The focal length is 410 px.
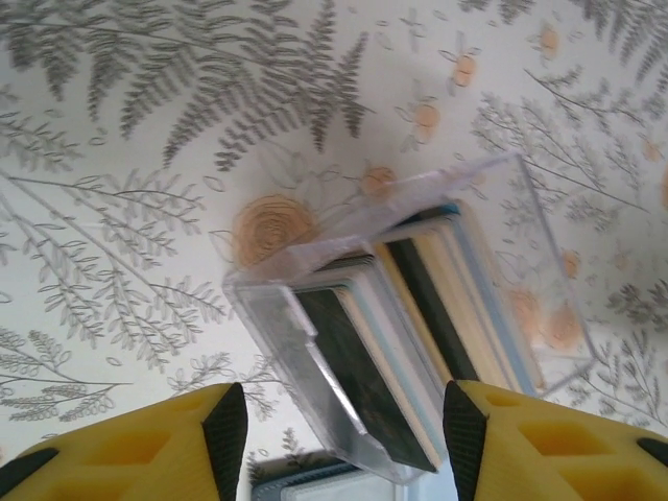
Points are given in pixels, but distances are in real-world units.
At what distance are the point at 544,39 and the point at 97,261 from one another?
0.257m

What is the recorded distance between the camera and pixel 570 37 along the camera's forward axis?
236mm

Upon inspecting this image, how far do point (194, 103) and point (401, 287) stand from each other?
11.3 centimetres

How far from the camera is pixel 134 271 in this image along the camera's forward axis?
0.166 meters

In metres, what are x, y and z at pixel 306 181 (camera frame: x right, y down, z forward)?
(-0.014, -0.032, 0.188)

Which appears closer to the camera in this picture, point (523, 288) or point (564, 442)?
point (564, 442)

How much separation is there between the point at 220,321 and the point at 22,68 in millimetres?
121

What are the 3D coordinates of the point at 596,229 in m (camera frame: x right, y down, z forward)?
(0.165, -0.014, 0.257)

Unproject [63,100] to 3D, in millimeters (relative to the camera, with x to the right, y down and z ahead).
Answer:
(-104, -57, 152)

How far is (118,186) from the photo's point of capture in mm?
161

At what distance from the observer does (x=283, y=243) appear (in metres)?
0.187

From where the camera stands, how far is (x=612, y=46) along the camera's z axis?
249 mm

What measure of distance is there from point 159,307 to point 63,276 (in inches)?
1.47

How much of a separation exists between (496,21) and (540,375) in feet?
0.599

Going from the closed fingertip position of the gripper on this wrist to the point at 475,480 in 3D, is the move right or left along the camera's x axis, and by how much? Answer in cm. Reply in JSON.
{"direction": "right", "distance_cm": 2.3}

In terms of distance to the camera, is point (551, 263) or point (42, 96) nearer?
point (42, 96)

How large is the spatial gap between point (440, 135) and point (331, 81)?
6.4cm

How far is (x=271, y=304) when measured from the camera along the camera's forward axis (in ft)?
0.532

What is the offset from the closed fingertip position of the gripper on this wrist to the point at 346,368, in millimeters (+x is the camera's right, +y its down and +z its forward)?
(1, 10, 59)

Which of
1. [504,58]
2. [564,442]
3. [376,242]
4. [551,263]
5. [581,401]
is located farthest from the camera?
[581,401]

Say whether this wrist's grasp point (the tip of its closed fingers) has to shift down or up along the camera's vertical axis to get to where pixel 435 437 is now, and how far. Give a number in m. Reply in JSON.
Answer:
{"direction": "down", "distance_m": 0.038}

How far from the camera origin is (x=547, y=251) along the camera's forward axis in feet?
0.801

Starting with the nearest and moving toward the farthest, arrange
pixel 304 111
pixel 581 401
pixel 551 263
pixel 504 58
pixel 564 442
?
pixel 564 442 < pixel 304 111 < pixel 504 58 < pixel 551 263 < pixel 581 401

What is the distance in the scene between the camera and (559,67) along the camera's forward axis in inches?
9.27

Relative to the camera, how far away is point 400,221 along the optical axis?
14.5cm

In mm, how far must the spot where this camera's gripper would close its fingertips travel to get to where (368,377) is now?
58

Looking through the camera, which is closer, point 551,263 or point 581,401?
point 551,263
